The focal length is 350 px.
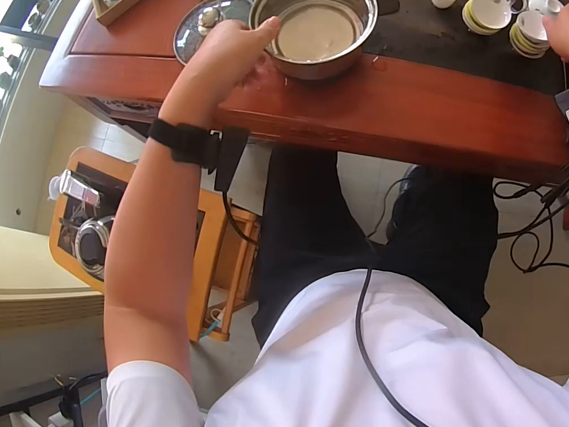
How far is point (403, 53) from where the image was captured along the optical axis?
45.8 cm

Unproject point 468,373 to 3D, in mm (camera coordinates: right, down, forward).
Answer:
(144, 143, 243)

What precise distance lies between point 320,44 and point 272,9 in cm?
8.8

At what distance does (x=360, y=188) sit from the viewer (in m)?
1.164

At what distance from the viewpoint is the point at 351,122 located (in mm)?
507

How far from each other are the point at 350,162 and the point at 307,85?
2.321 feet

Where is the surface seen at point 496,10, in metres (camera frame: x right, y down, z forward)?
(0.313, -0.314, 0.391)

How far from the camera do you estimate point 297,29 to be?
441 millimetres

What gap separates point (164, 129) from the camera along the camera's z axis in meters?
0.318

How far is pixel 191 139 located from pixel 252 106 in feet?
0.780

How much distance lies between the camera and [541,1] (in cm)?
38.5

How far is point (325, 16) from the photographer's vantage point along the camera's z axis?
434 millimetres

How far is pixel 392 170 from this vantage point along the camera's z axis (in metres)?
1.198

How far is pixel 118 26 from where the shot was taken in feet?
1.894

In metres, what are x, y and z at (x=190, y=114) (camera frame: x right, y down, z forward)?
(-0.096, -0.092, 0.325)
